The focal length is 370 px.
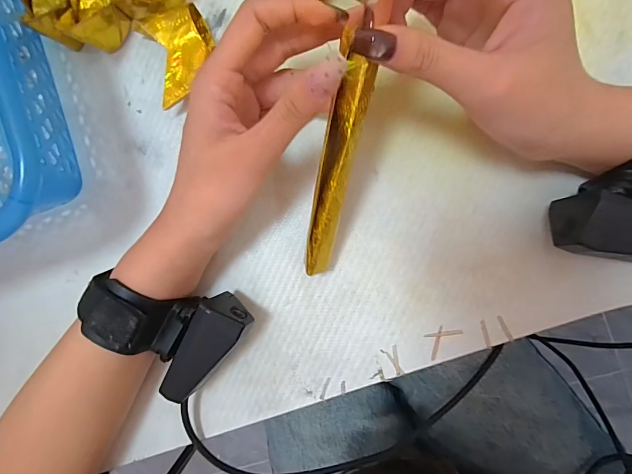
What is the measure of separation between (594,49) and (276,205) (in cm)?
21.6

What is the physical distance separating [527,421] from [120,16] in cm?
46.9

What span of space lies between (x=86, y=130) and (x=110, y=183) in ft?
0.139

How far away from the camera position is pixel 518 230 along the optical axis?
243mm

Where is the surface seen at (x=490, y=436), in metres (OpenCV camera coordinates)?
(0.161, 0.185, 0.361)

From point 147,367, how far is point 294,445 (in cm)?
19.0

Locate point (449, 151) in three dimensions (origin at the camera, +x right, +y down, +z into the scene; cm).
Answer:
(8.4, -5.4, 24.4)

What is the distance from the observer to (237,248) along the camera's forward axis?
257mm

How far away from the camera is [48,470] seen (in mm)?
203

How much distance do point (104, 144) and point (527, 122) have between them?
26.2cm

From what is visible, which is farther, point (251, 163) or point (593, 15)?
point (593, 15)

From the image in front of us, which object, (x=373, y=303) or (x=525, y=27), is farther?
(x=373, y=303)

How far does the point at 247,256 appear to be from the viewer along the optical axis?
25.8cm

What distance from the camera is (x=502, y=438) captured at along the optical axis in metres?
0.359

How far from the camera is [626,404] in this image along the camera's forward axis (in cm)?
105.5

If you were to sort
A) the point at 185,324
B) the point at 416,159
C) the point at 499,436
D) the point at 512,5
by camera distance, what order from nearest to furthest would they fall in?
1. the point at 512,5
2. the point at 185,324
3. the point at 416,159
4. the point at 499,436

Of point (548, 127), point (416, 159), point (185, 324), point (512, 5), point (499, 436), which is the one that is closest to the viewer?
point (512, 5)

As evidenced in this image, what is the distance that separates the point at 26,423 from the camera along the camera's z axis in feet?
0.661

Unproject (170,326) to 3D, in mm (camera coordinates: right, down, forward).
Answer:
(-89, 55, 222)

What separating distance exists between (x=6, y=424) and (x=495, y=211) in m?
0.326

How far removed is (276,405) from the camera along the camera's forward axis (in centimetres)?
25.8

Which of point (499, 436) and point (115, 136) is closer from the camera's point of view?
point (115, 136)

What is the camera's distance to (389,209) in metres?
0.248
